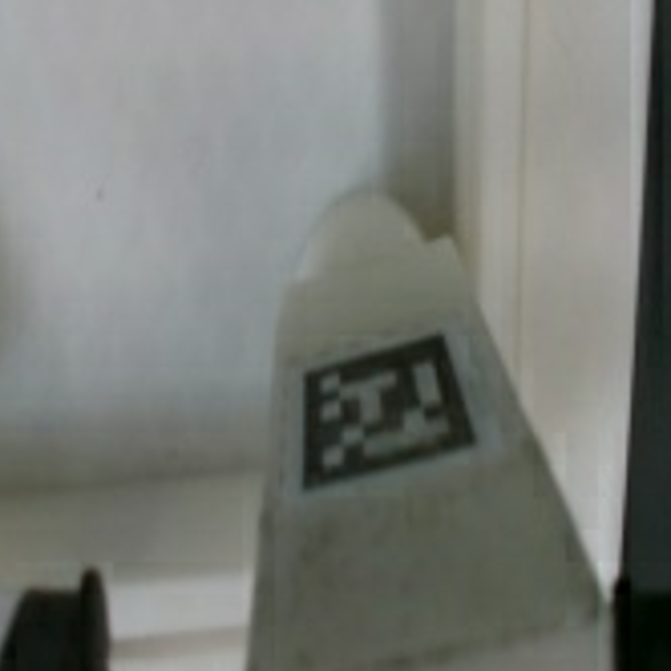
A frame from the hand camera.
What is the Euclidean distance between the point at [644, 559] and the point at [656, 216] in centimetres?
My estimate is 4.7 cm.
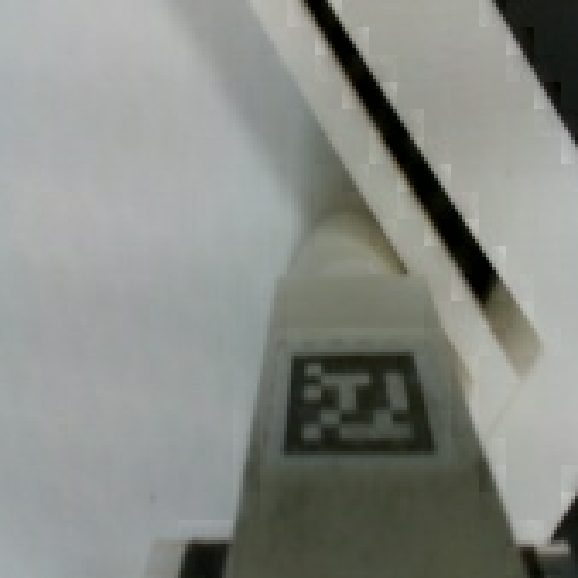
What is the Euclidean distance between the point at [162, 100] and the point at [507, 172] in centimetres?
My estimate is 7.8 cm.
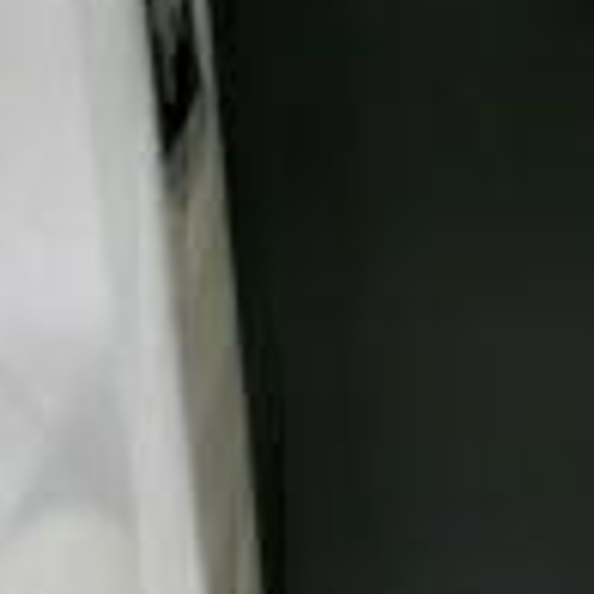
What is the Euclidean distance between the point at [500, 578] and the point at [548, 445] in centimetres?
My estimate is 1.4 cm.
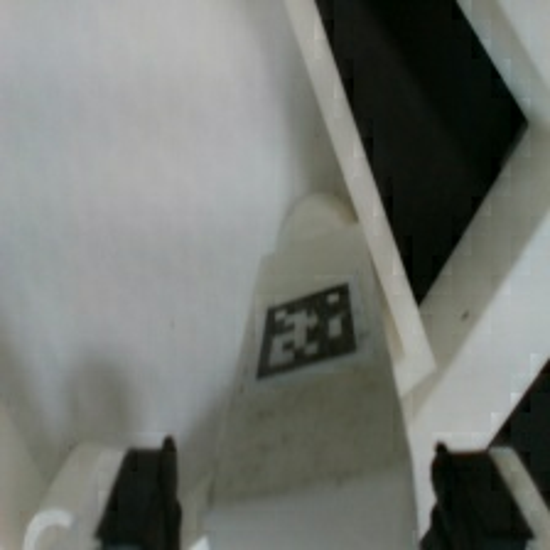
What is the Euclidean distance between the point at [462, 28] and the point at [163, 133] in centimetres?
My estimate is 10.1 cm.
